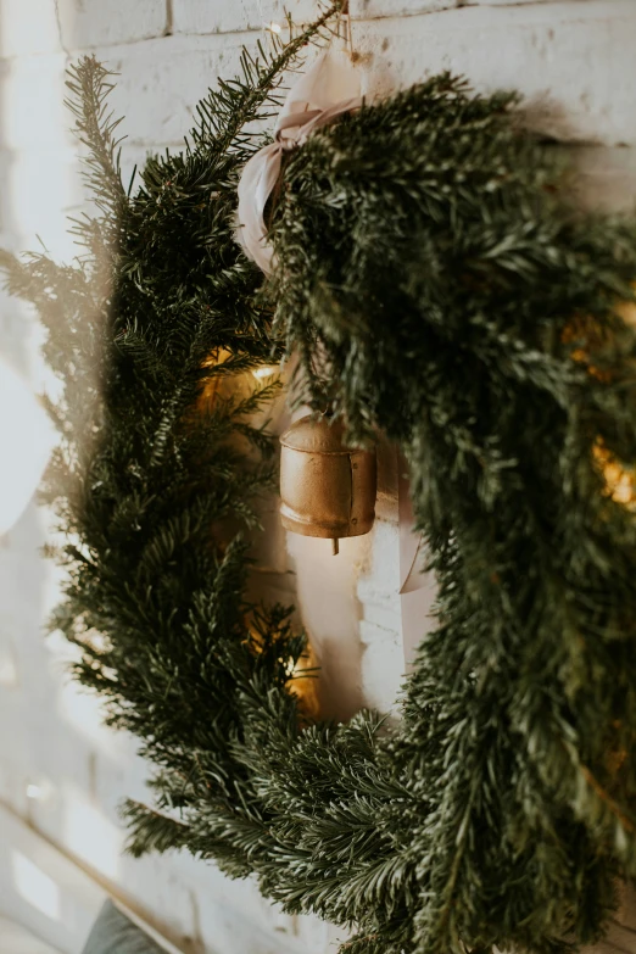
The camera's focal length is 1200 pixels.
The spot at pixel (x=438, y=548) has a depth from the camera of 74 centimeters.
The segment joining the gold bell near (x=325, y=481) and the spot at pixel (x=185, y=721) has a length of 24 centimeters.
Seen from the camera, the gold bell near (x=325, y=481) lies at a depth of 83 centimeters.
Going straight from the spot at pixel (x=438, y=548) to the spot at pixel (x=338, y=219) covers 21 centimeters.
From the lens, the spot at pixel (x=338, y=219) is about 73 centimeters away.
